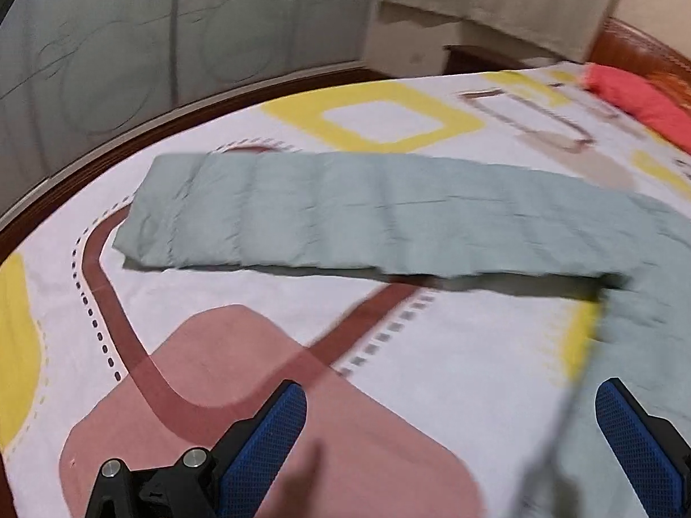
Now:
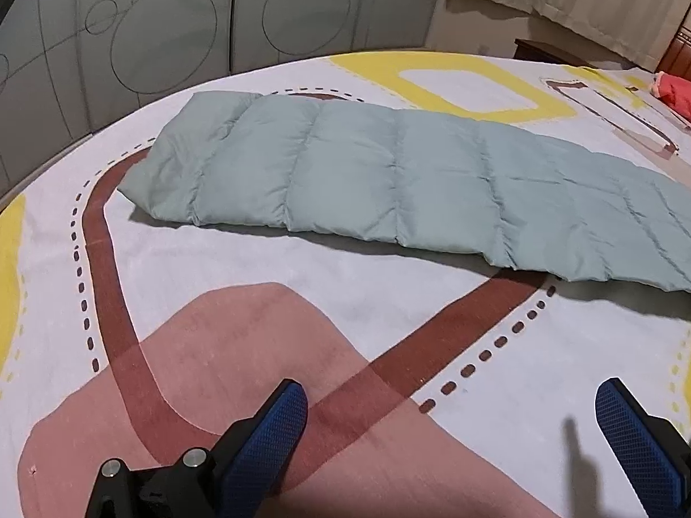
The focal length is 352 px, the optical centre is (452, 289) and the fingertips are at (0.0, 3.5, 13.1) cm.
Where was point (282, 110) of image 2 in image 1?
[228, 168]
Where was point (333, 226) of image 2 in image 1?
[271, 259]
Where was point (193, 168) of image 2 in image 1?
[167, 224]
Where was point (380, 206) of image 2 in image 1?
[303, 240]
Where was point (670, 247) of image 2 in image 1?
[546, 240]
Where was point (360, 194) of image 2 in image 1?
[289, 232]
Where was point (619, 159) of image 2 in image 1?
[513, 167]
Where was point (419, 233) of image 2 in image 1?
[330, 257]
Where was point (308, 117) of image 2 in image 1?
[248, 172]
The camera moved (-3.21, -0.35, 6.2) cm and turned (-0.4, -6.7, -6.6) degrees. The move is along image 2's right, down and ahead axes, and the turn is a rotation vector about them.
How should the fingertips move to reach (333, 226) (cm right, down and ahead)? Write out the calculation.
In image 1: (271, 259)
Lens distortion: too large to triangulate
Depth ≈ 14.4 cm
Right of the camera ≈ -5.2 cm
Down from the camera ≈ -2.7 cm
Offset = (right, down, depth) - fingertips = (-5.2, -2.7, 14.4) - (0.0, 3.5, 13.1) = (-5.2, -6.2, 1.3) cm
Is that point where the fingertips would close? no
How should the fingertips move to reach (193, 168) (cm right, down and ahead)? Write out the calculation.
In image 1: (167, 224)
Lens distortion: too large to triangulate
Depth ≈ 14.0 cm
Right of the camera ≈ -13.7 cm
Down from the camera ≈ -6.4 cm
Offset = (right, down, depth) - fingertips = (-13.7, -6.4, 14.0) - (0.0, 3.5, 13.1) = (-13.7, -9.9, 0.9) cm
Is that point where the fingertips would close? no
